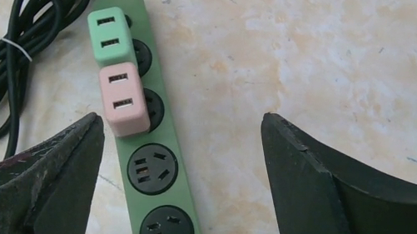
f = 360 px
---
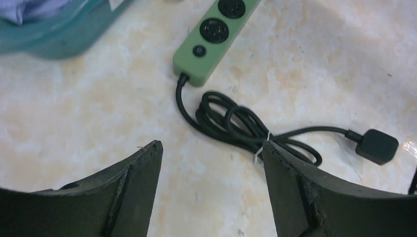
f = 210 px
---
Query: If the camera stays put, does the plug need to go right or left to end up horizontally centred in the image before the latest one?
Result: right
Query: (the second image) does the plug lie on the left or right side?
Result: right
